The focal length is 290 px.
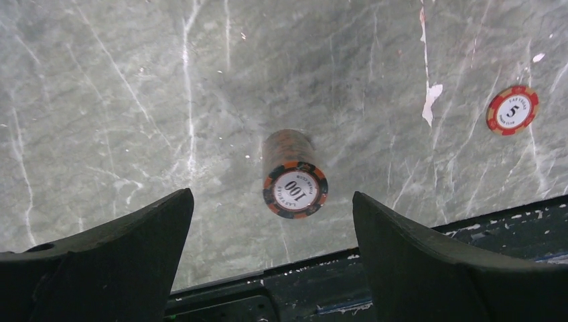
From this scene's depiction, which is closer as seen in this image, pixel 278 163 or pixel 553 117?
pixel 278 163

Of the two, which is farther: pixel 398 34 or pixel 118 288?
pixel 398 34

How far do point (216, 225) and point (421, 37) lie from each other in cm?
22.3

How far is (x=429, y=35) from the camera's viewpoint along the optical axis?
206mm

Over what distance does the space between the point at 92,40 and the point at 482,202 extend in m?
0.344

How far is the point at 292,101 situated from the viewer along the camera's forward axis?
0.721ft

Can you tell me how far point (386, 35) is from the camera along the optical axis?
0.205 metres

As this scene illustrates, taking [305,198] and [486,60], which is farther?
[486,60]

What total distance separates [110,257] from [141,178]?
175mm

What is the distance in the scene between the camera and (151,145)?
0.747 ft

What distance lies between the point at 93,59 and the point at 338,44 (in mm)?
173

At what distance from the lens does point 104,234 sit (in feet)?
0.280

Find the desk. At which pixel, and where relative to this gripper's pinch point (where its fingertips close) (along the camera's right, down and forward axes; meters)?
[100,80], offset (-0.125, -0.077, 0.057)

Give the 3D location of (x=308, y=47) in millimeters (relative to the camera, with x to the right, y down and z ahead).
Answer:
(18, -82, 205)

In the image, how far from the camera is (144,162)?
233 mm

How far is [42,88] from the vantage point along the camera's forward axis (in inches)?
8.14

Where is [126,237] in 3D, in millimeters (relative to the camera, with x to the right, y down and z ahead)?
(-47, 22, 87)

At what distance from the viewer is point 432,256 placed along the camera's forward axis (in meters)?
0.071
